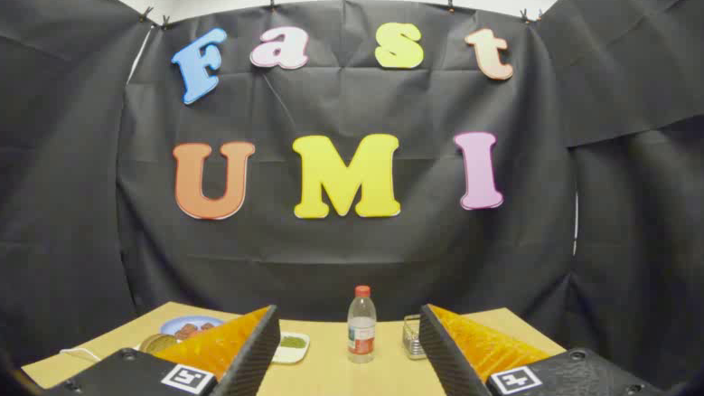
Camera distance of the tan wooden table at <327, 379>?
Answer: 20.0 inches
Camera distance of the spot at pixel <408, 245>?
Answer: 37.2 inches
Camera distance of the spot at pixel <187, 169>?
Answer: 37.3 inches
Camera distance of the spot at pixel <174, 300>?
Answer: 34.9 inches
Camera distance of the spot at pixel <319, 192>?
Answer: 38.1 inches
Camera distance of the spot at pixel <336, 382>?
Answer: 19.4 inches
